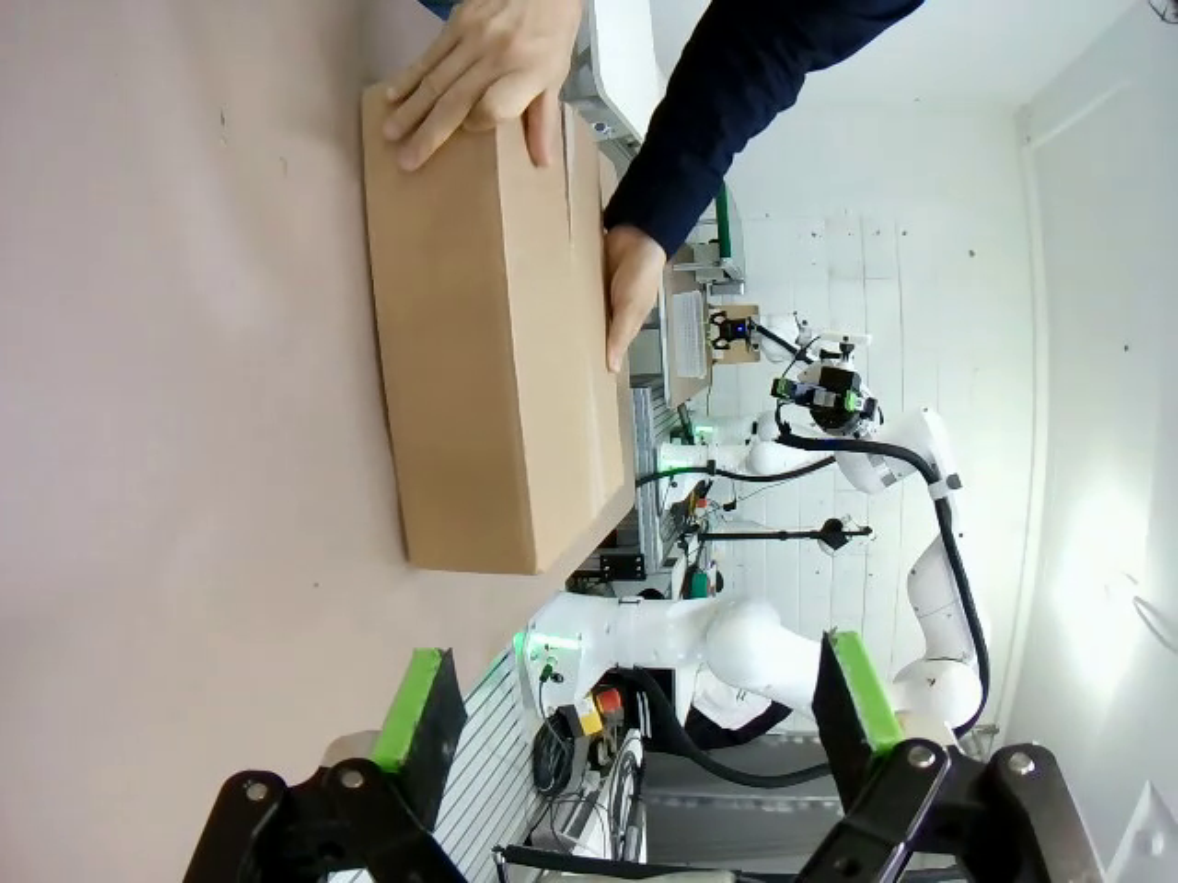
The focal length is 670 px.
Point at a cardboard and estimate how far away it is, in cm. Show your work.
Position in the image: (508, 412)
Edge pixels: (477, 135), (527, 572)
Size in the image = √((527 - 477)² + (572 - 135)²) = 440 px
Actual size ≈ 28.9 cm
Distance from the camera = focal length × actual size / size in the image = 670 × 28.9 / 440 = 44.0 cm
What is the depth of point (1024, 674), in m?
3.139
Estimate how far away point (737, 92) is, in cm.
53.5
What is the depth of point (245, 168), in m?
0.308
